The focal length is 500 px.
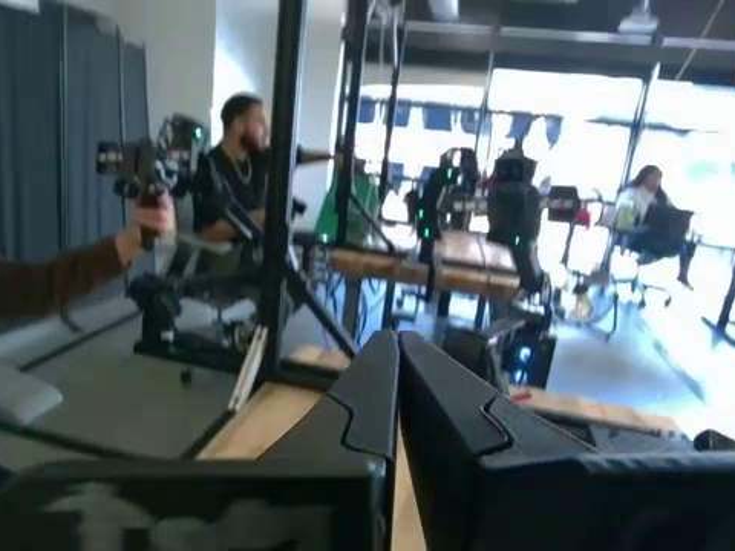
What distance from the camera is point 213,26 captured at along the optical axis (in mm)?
3266

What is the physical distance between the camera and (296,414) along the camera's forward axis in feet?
2.718

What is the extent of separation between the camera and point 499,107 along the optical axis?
14.885 feet

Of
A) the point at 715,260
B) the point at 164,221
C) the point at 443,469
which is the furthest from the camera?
the point at 715,260

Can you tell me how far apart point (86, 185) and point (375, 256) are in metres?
2.140

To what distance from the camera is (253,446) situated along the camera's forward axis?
0.732 metres

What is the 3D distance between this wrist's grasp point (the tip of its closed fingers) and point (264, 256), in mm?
787

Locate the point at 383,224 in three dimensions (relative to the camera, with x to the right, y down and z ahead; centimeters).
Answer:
(6.9, -22.4, 217.7)

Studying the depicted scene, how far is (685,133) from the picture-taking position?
13.879ft

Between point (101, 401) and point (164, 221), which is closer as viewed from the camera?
point (164, 221)

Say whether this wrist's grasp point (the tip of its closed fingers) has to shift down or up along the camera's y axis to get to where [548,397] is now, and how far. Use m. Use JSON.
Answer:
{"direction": "down", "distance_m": 0.215}

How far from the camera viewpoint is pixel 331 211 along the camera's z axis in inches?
87.44

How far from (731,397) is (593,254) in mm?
1615

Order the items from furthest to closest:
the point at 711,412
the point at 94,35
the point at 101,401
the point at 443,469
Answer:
the point at 94,35 > the point at 711,412 > the point at 101,401 > the point at 443,469

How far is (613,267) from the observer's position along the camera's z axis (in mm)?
4281

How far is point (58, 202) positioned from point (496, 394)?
11.104 ft

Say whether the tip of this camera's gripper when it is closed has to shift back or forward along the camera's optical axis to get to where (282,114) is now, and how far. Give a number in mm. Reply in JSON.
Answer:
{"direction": "forward", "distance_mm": 710}

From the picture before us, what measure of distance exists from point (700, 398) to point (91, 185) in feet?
12.697

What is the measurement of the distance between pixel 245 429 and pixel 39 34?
9.522ft

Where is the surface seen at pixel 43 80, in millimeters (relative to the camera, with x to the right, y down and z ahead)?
(-1790, -1080, 2698)

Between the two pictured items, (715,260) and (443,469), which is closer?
(443,469)

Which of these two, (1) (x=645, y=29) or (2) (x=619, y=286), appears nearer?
(1) (x=645, y=29)

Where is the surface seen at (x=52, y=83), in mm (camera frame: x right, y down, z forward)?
(-1771, -1082, 2749)

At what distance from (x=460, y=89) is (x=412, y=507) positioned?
14.708 feet

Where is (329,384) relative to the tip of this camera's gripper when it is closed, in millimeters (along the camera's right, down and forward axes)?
(-78, 182, 806)

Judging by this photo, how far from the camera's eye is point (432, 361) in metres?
0.089

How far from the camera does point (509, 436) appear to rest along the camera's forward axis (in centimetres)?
6.3
